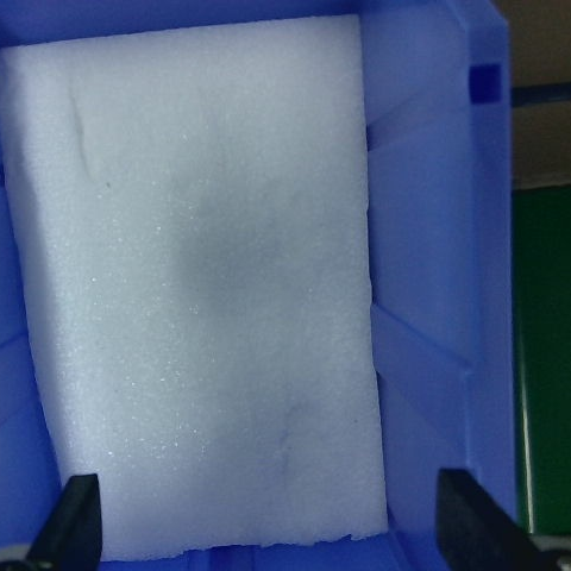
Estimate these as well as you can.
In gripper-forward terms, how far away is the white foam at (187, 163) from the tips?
11.2 centimeters or so.
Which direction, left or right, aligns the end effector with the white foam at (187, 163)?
Looks like left.
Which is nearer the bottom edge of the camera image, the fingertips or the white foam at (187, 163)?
The fingertips are nearer the bottom of the camera image than the white foam at (187, 163).
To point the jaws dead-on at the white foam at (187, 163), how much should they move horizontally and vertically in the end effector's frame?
Move the gripper 2.9 centimeters to the left and 10.4 centimeters up.
